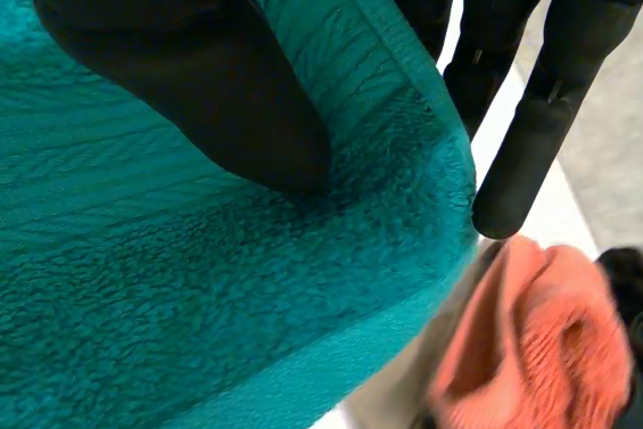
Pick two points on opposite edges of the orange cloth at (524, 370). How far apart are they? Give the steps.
True size ≈ 7.0 cm
Endpoints: (435, 375), (630, 365)
Size in the image = √((630 − 435)² + (375 − 365)²) = 195 px
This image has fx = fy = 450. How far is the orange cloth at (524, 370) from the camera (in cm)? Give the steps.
Depth = focal length × true size ÷ size in the image = 450 × 7.0 ÷ 195 = 16.2 cm
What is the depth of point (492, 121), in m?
0.436
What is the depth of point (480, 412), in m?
0.150
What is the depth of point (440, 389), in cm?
16.9
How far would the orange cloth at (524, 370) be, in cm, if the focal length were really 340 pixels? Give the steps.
Depth = focal length × true size ÷ size in the image = 340 × 7.0 ÷ 195 = 12.2 cm
